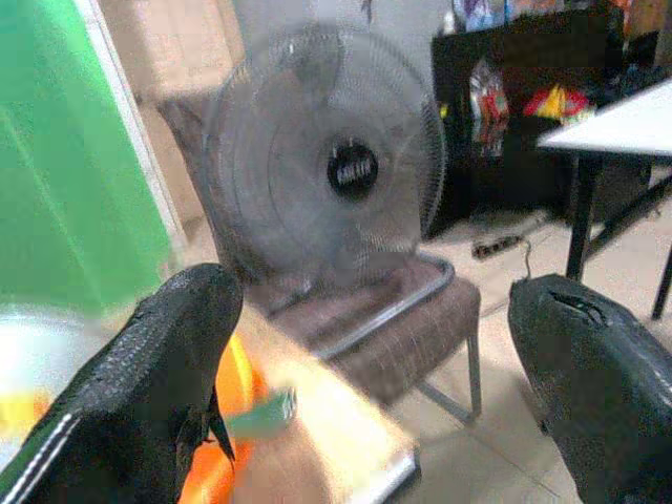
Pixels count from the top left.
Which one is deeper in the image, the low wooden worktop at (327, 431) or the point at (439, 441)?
point at (439, 441)
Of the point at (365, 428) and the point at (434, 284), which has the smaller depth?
point at (365, 428)
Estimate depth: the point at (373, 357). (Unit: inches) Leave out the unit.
26.9
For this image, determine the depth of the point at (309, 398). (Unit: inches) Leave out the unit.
10.8
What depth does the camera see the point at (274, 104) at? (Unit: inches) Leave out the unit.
24.0
